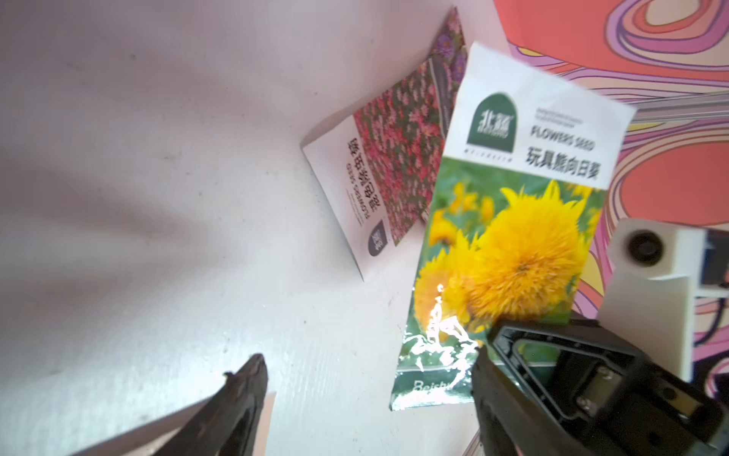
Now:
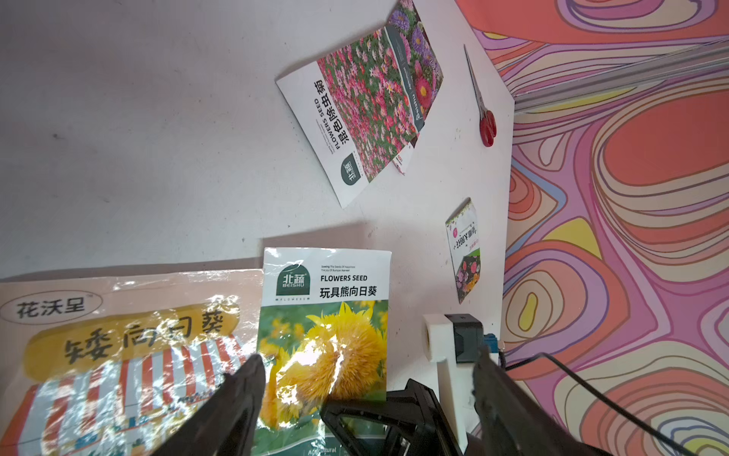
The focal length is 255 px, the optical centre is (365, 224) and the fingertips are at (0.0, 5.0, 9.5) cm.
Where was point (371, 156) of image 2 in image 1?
[400, 216]
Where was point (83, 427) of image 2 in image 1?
out of view
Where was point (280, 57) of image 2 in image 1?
[308, 113]
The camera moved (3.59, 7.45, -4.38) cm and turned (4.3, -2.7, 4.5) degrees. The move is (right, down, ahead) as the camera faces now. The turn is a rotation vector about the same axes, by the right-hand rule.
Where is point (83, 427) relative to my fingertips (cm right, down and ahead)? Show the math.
Same point in image 1: out of view, so can't triangulate
Depth by eye ≈ 12.6 cm
Right of the camera ≈ -14.0 cm
Down from the camera ≈ 9.4 cm
Offset = (right, down, depth) - fingertips = (-14.0, 9.4, 12.6) - (0.0, 5.0, 9.5) = (-14.0, 4.4, 3.1) cm
Would the fingertips close on that exact spot? no
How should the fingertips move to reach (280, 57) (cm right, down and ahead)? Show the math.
Same point in image 1: (308, 113)
Lens distortion: small
Without the rotation = (308, 113) rotated by (-4.3, 2.7, -4.5) degrees = (314, 140)
Parallax in y = 140 - 57 = 83 px
Pixels from centre = 140 - 224 = -84 px
Depth = (focal length · move down - pixels from centre · move ahead) / parallax = (255 · 7.45 - (-84) · (-4.38)) / 83 = (1899.75 - 367.92) / 83 = 1531.83 / 83 = 18.5 cm
Right of the camera ≈ -6.2 cm
Down from the camera ≈ -11.3 cm
Offset = (right, down, depth) - fingertips = (-6.2, -11.3, 18.5) - (0.0, 5.0, 9.5) = (-6.2, -16.3, 9.0) cm
Would the fingertips close on that exact spot? no
